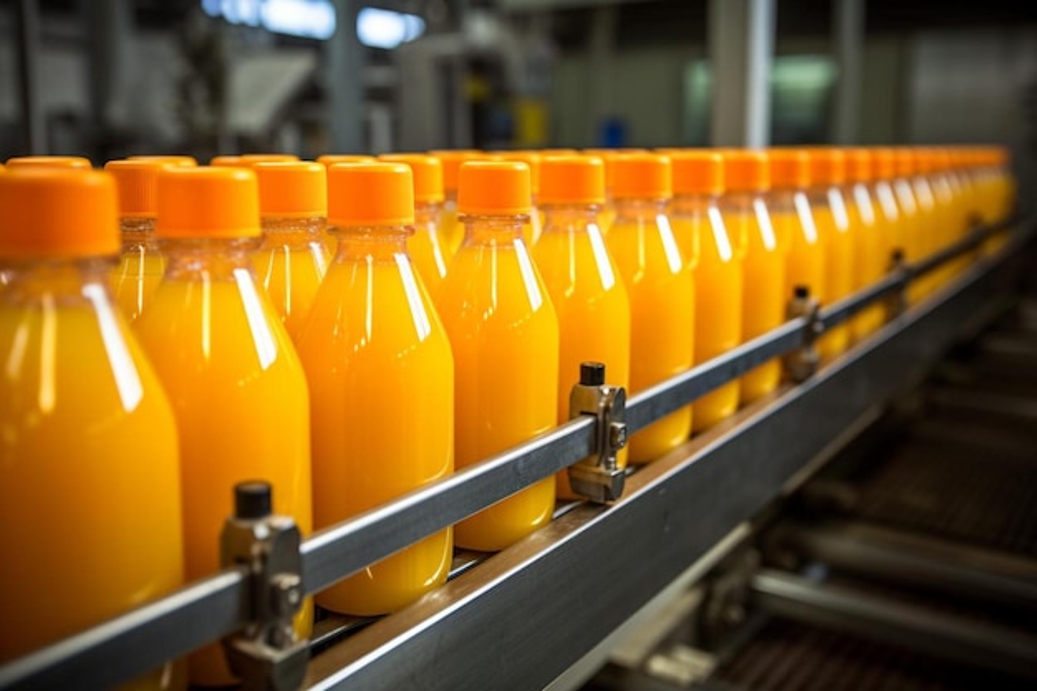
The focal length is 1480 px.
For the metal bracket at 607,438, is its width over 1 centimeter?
Yep
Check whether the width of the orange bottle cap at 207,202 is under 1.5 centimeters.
Nope
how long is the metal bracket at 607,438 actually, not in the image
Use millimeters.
Around 67 millimeters
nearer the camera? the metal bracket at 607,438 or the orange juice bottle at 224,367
The orange juice bottle
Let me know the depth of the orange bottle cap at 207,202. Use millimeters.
Around 532 millimeters
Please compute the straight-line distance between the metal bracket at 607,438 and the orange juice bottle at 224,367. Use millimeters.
Around 230 millimeters
